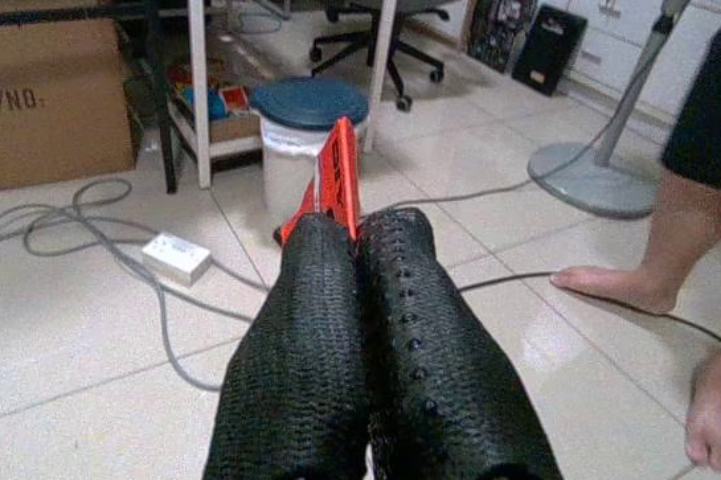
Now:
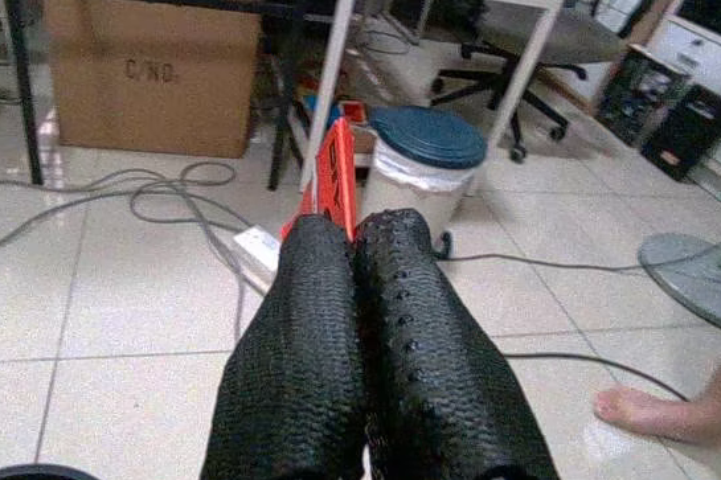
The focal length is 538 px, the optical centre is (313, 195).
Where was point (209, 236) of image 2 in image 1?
[116, 254]
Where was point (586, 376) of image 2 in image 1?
[507, 295]
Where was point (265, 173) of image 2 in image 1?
[161, 178]
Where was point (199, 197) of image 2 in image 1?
[97, 218]
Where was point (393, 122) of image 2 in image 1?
[274, 98]
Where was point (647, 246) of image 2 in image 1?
[534, 160]
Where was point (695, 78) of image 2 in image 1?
[541, 0]
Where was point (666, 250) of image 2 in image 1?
[550, 160]
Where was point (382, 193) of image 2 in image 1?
[278, 169]
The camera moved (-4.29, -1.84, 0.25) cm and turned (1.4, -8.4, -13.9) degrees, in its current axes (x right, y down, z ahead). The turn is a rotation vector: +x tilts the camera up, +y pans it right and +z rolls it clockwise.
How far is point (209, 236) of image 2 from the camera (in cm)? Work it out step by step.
Match in image 1: (116, 254)
Lens distortion: small
Corrected for the turn = (116, 254) rotated by (-1.4, 8.4, 13.9) degrees = (191, 227)
Disparity in x = 191 - 209 = -18 px
Pixels from centre = 191 - 313 = -122 px
Depth = (focal length * move right - pixels from centre * move ahead) / disparity = (538 * (-4.29) - (-122) * 0.25) / (-18) = (-2308.02 - (-30.5)) / (-18) = -2277.52 / (-18) = 126.5 cm
